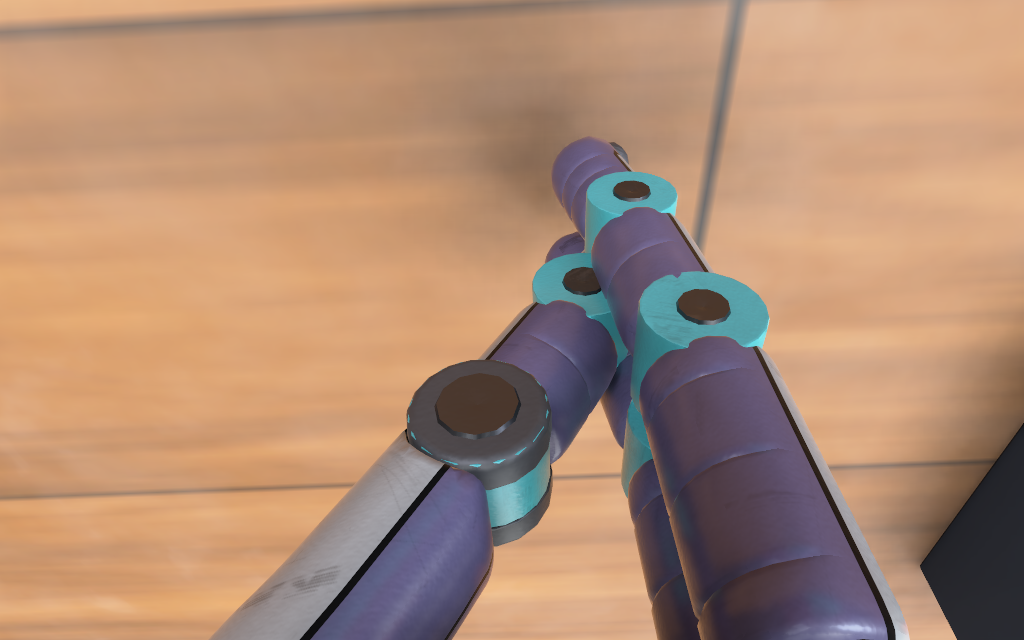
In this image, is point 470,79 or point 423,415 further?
point 470,79

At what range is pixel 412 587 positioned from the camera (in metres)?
0.06

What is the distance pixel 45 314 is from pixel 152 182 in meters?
0.05

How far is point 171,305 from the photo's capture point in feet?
0.52

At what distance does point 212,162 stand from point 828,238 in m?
0.13

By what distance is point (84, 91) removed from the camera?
0.12m

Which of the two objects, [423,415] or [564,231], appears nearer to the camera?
[423,415]

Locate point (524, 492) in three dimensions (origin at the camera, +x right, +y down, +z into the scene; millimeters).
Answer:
(1, 20, 77)

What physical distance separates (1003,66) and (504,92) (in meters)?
0.09

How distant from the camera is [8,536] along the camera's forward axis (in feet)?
0.74

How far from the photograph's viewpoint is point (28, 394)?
0.18m

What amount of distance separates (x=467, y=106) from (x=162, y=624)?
0.26 meters

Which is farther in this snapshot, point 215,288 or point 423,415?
point 215,288

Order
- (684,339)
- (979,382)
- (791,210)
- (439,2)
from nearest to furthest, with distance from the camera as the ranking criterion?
1. (684,339)
2. (439,2)
3. (791,210)
4. (979,382)

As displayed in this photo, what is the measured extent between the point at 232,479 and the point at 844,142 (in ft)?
0.63

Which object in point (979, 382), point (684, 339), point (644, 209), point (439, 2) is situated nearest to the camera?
point (684, 339)

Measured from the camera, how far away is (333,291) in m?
0.15

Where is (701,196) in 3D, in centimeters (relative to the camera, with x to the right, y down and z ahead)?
(4.1, -2.6, 13.9)

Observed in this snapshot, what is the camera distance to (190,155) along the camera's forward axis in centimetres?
13.2

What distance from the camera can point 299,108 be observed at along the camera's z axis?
126mm

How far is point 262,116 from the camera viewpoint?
12.6cm

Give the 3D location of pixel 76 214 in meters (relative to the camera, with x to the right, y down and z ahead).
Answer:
(-0.094, -0.023, 0.140)

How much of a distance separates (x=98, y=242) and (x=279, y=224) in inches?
1.64
